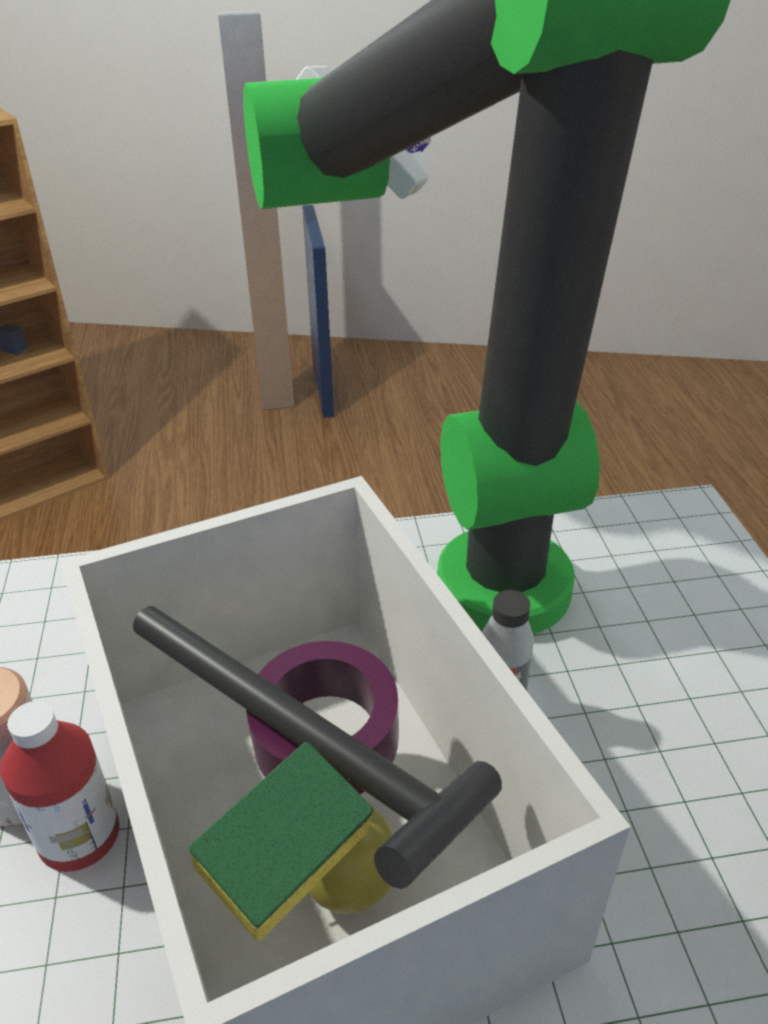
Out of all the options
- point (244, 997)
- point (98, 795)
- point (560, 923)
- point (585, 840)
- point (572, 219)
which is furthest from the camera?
point (98, 795)

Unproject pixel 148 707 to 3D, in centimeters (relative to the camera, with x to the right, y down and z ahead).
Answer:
(-21.2, 17.6, 78.1)

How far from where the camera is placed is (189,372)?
10.395 feet

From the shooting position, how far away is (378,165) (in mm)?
771

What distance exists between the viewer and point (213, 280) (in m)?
3.30

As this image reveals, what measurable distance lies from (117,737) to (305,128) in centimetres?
51.1

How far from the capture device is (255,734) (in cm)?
61.4

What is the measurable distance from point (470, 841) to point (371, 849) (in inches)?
4.43

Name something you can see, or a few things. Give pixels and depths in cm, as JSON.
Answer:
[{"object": "bottle", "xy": [58, 789], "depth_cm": 60.4}]

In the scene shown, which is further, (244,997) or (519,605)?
(519,605)

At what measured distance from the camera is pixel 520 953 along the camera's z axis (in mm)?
541

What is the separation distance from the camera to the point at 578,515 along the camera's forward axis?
3.264 feet

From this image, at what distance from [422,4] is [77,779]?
2.68 metres

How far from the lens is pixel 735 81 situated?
8.690ft

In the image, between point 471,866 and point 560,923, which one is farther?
point 471,866

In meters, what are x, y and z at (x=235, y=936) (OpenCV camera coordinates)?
(-0.106, 0.303, 0.620)

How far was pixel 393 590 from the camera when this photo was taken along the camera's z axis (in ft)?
2.42

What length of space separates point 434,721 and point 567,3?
0.53 m
